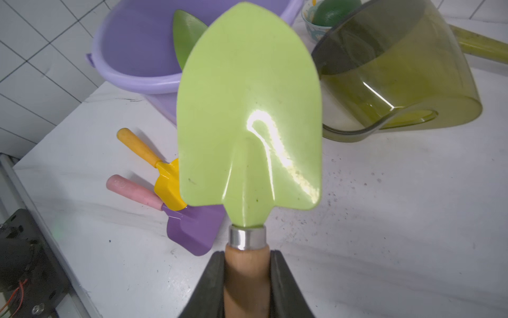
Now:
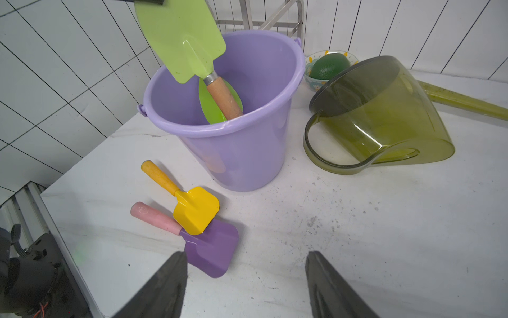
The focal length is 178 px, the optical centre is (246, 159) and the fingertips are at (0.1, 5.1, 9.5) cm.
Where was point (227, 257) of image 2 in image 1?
[212, 233]
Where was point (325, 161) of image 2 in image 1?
[324, 127]
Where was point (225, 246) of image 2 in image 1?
[210, 222]
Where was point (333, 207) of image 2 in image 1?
[331, 179]
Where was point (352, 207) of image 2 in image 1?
[351, 178]
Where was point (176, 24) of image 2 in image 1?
out of view
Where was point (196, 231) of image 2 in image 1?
[179, 206]
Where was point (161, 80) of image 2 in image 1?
[116, 19]
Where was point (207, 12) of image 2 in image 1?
out of view
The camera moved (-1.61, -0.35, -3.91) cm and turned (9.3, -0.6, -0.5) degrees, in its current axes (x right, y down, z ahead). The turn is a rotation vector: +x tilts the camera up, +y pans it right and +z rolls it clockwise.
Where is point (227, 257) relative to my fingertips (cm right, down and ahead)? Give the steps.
Same point in image 1: (212, 233)
Lens distortion: small
Corrected for the turn = (212, 233) rotated by (-9.3, 0.6, 0.5) degrees = (210, 269)
Shift in x = 210 − 227 = -17 px
Pixels from centre = 210 − 246 = -36 px
Depth = (focal length × move right − pixels from centre × move ahead) / shift = (178 × (-1.61) − (-36) × (-3.91)) / (-17) = (-286.58 − 140.76) / (-17) = -427.34 / (-17) = 25.1 cm
Right of the camera ≈ -2.7 cm
Down from the camera ≈ 12.9 cm
From the fingertips = (right, down, depth) − fingertips = (-2.7, 12.9, 25.1) − (0.1, 5.1, 9.5) = (-2.8, 7.8, 15.6) cm
Would the fingertips close on that exact spot? no
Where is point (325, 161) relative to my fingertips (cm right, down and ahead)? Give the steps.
Same point in image 1: (324, 127)
Lens distortion: small
Corrected for the turn = (324, 127) rotated by (-9.3, 0.6, 0.5) degrees = (325, 157)
Shift in y = 157 − 161 = -4 px, too small to triangulate
Estimated depth ≈ 26.9 cm
Right of the camera = (x − centre x) × depth / focal length = (325 − 246) × 26.9 / 178 = 11.9 cm
Down from the camera = (y − centre y) × depth / focal length = (161 − 159) × 26.9 / 178 = 0.3 cm
From the fingertips = (right, down, depth) − fingertips = (11.9, 0.3, 26.9) − (0.1, 5.1, 9.5) = (11.8, -4.8, 17.4) cm
Would the fingertips close on that exact spot? no
